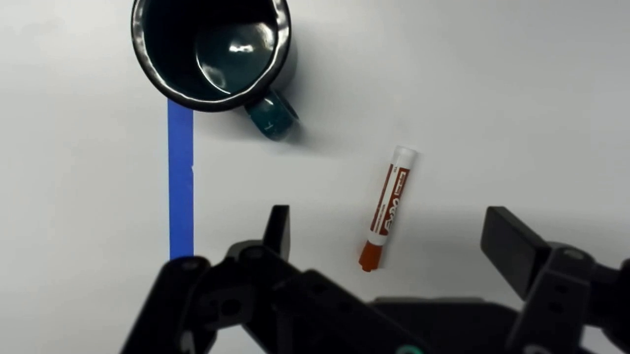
**Question:** How far is the surface at [465, 320] from me, looking through this camera? In m, please. Answer in a sentence.
**Answer:** The surface at [465, 320] lies at roughly 0.089 m from the camera.

**Question:** Give me the range from the camera to the slim red plastic marker seen at [388, 212]. In m, please. Answer in a sentence.
**Answer:** The distance between the lens and the slim red plastic marker seen at [388, 212] is 0.337 m.

**Question:** please estimate depth for the surface at [123, 109]
In m, please. Answer in a sentence.
**Answer:** From where the picture was taken, the surface at [123, 109] is about 0.335 m away.

